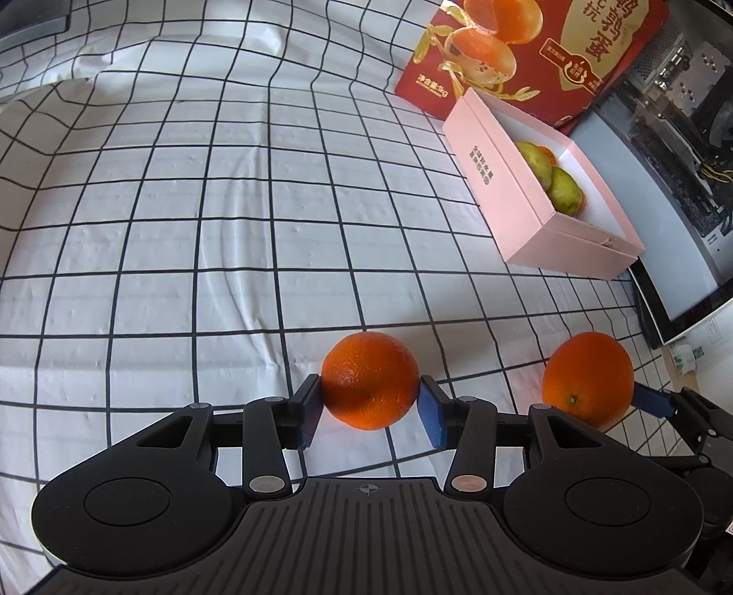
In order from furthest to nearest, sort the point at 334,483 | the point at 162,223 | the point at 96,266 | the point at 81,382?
1. the point at 162,223
2. the point at 96,266
3. the point at 81,382
4. the point at 334,483

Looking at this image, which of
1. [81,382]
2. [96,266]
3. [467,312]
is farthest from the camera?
[467,312]

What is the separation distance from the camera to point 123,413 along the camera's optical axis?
5.04 inches

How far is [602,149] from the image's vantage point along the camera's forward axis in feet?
1.238

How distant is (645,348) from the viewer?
1.062ft

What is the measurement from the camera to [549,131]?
0.370m

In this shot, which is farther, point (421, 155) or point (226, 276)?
point (421, 155)

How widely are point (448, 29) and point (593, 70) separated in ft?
0.630

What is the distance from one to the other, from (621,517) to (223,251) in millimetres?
214

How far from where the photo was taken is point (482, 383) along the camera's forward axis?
211 mm

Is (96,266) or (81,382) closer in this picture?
(81,382)

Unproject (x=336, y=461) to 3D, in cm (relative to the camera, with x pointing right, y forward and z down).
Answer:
(-1.5, 15.7, 8.0)

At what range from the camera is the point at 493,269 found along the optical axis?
0.271m

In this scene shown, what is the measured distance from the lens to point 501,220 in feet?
0.924

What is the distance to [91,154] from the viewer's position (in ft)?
0.611

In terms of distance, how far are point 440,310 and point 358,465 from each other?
0.381ft

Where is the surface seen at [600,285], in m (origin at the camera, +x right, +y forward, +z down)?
(0.276, 0.339, -0.019)

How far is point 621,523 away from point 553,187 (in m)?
0.341

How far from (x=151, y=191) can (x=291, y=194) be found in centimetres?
10.2

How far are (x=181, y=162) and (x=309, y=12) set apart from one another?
9.65 inches

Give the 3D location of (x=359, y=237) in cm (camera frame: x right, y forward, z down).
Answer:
(-0.6, 23.5, -4.5)

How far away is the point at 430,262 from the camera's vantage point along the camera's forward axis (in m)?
0.248

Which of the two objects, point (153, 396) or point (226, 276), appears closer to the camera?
point (153, 396)
